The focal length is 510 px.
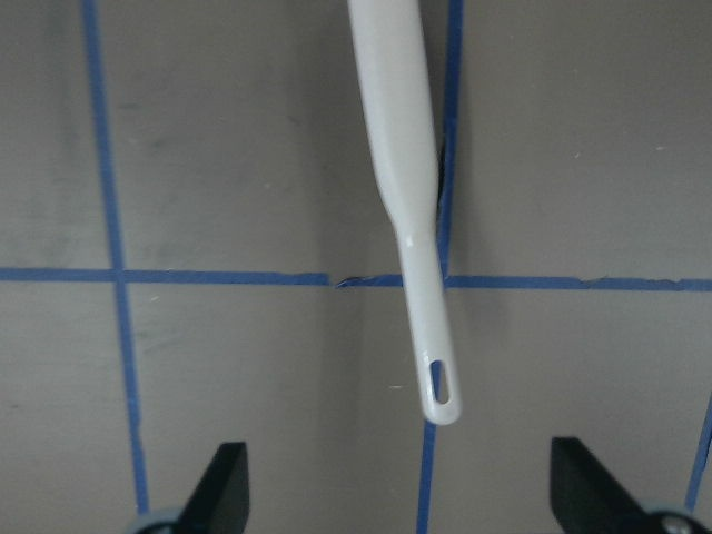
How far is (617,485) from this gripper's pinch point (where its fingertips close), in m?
0.064

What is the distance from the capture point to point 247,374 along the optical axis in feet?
1.332

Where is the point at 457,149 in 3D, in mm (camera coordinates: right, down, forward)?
(67, -81, 364)

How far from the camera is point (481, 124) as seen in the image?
360mm

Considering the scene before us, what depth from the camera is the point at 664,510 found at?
1.485 feet

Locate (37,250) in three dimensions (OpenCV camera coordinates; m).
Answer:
(-0.236, -0.009, 0.372)

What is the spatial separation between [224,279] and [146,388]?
4.40 inches

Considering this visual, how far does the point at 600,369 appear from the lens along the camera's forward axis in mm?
417

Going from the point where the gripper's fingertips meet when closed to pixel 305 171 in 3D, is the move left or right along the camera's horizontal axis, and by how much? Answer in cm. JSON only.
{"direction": "left", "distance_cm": 5.2}

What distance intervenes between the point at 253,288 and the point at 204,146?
10.8 cm

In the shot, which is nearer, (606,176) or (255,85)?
(255,85)

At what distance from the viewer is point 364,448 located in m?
0.428

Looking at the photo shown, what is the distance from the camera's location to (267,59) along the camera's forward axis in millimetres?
343

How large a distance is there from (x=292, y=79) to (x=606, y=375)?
336 millimetres

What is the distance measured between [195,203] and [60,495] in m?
0.279

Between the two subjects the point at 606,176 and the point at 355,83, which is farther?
the point at 606,176

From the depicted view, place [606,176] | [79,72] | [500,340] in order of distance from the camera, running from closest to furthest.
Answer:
[79,72], [606,176], [500,340]

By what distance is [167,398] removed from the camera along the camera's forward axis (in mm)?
409

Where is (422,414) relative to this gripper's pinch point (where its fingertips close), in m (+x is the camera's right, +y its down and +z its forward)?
(0.038, 0.064, 0.262)

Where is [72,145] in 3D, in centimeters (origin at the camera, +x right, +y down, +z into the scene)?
(-20.0, -8.2, 35.3)

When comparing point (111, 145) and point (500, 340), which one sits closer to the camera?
point (111, 145)

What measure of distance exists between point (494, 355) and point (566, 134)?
6.93 inches

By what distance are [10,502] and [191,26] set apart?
41.1cm

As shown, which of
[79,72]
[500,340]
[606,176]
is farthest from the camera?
[500,340]

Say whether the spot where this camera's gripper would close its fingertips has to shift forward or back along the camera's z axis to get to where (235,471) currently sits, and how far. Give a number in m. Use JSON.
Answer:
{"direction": "back", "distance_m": 0.029}

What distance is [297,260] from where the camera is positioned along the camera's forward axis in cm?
38.3

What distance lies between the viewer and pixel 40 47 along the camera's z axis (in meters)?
0.335
